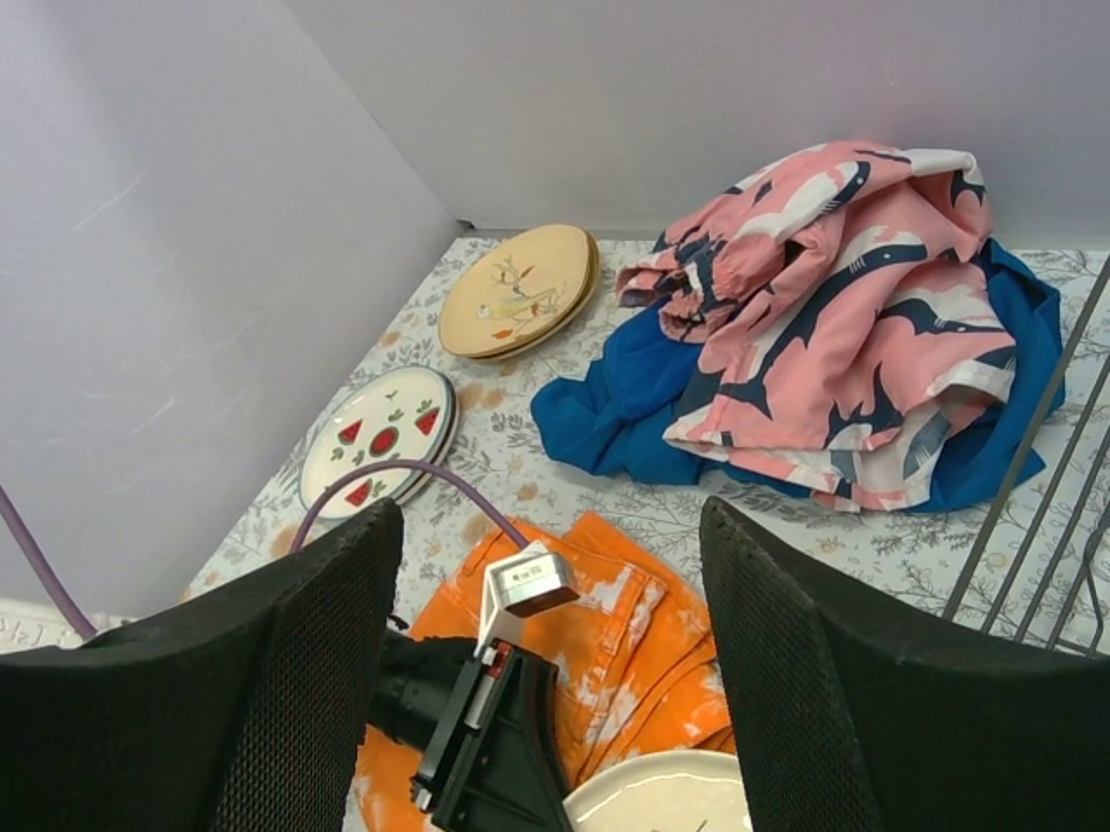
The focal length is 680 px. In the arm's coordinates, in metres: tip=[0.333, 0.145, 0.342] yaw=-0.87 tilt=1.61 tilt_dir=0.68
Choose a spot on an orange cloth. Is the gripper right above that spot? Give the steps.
Orange cloth: pixel (633, 650)
Going straight down, the gripper lands at: (852, 822)
Gap right in the image ~ -0.105 m
Gap up in the image ~ 0.107 m
Image right, in the arm's axes = (cos(yaw), sin(yaw)) = (cos(-0.87), sin(-0.87)) = (0.645, -0.764)
Image up, in the arm's axes = (-sin(yaw), cos(yaw)) = (0.764, 0.645)
Move = gap right * image right + gap up * image up = -0.105 * (0.645, -0.764) + 0.107 * (0.764, 0.645) = (0.014, 0.149) m
Goal = tip + move = (0.333, 0.145) + (0.014, 0.149) = (0.347, 0.294) m
Distance to move = sqrt(0.014**2 + 0.149**2) = 0.150 m
Lined up (within 0.02 m)? 0.150 >= 0.02, so no
